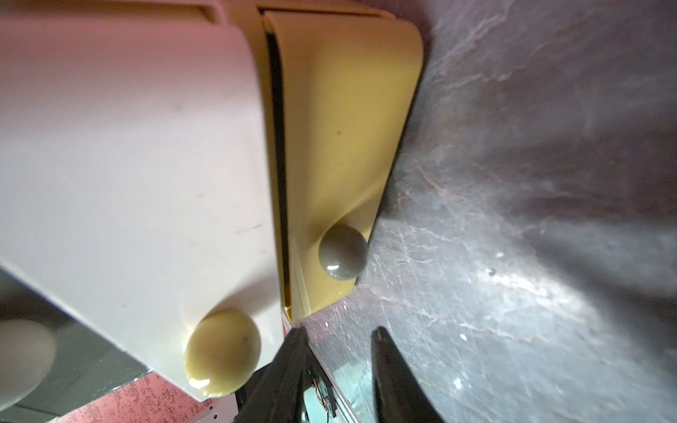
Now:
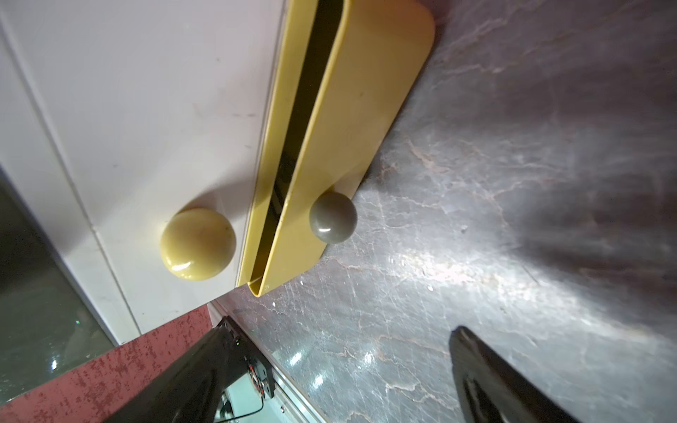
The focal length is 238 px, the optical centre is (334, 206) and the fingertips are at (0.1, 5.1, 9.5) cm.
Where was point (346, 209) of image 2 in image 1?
[354, 245]
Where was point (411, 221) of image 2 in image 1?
[433, 256]
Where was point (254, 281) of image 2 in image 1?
[290, 307]
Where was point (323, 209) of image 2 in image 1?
[331, 246]
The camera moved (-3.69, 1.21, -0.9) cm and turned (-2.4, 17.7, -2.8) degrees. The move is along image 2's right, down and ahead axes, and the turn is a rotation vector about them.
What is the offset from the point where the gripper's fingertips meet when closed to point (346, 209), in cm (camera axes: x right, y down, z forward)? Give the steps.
Same point in image 1: (354, 245)
Lens distortion: small
Corrected for the turn = (354, 245) rotated by (2.4, -17.7, 2.8) degrees = (278, 235)
Disparity in x = 278 − 346 = -68 px
Pixels from centre = 278 − 334 = -56 px
Depth = (focal length × move right − pixels from centre × move ahead) ÷ disparity = (238 × (-3.69) − (-56) × (-0.9)) ÷ (-68) = (-878.22 − 50.4) ÷ (-68) = -928.62 ÷ (-68) = 13.7 cm
Right of the camera = (x − centre x) × depth ÷ focal length = (346 − 334) × 13.7 ÷ 238 = 0.7 cm
Down from the camera = (y − centre y) × depth ÷ focal length = (209 − 206) × 13.7 ÷ 238 = 0.2 cm
Offset = (right, down, depth) − fingertips = (0.7, 0.2, 13.7) − (0.1, 5.1, 9.5) = (0.6, -4.9, 4.2) cm
Is that point where the fingertips would close? no
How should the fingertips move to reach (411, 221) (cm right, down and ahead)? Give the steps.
Same point in image 1: (433, 256)
Lens distortion: small
Corrected for the turn = (433, 256) rotated by (2.4, -17.7, 2.8) degrees = (352, 245)
Disparity in x = 352 − 411 = -59 px
Pixels from centre = 352 − 334 = 18 px
Depth = (focal length × move right − pixels from centre × move ahead) ÷ disparity = (238 × (-3.69) − 18 × (-0.9)) ÷ (-59) = (-878.22 − (-16.2)) ÷ (-59) = -862.02 ÷ (-59) = 14.6 cm
Right of the camera = (x − centre x) × depth ÷ focal length = (411 − 334) × 14.6 ÷ 238 = 4.7 cm
Down from the camera = (y − centre y) × depth ÷ focal length = (221 − 206) × 14.6 ÷ 238 = 0.9 cm
Offset = (right, down, depth) − fingertips = (4.7, 0.9, 14.6) − (0.1, 5.1, 9.5) = (4.6, -4.2, 5.1) cm
Is that point where the fingertips would close? no
